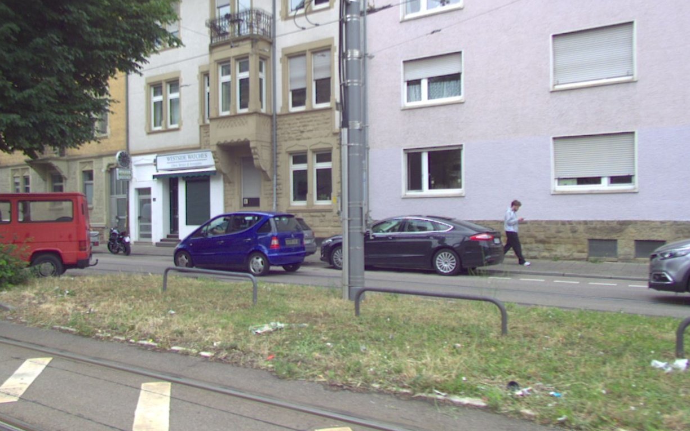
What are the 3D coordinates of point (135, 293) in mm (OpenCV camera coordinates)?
(-3443, 1254, 8899)

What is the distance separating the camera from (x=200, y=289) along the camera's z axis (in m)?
9.62

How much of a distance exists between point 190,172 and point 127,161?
408 centimetres

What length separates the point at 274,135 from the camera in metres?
21.4

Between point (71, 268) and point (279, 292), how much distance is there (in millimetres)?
5987

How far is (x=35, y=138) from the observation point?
10.2 m

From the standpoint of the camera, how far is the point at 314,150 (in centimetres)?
2085

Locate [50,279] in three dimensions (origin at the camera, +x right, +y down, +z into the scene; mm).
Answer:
(-6127, 1302, 11050)

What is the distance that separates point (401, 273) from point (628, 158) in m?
7.04

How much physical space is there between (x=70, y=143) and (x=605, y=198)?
45.3 ft

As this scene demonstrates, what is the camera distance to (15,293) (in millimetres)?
9027

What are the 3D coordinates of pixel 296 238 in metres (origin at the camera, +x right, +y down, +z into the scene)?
(-1.16, 0.51, 13.16)

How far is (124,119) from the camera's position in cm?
2571

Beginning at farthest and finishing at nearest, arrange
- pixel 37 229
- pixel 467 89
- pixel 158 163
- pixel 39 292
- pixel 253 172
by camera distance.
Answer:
1. pixel 158 163
2. pixel 253 172
3. pixel 467 89
4. pixel 37 229
5. pixel 39 292

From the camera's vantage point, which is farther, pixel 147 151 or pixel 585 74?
pixel 147 151

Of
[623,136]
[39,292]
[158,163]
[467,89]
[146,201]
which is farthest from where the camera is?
[146,201]

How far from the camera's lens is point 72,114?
10690 millimetres

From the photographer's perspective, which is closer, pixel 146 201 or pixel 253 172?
pixel 253 172

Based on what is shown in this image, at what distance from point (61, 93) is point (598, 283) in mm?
11798

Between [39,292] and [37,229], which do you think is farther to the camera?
[37,229]

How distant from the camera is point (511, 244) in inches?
641

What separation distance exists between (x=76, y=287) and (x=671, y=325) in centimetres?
877

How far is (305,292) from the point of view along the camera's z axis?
9.86 m
